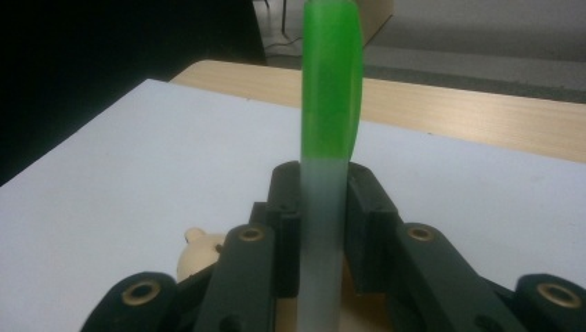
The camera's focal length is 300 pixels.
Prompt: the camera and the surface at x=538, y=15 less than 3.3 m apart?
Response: yes

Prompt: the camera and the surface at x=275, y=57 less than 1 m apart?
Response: no

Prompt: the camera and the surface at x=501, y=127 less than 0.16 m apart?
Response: no

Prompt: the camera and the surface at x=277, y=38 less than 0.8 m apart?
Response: no

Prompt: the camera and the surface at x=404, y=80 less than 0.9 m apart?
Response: no

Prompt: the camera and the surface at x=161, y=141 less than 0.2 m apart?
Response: no

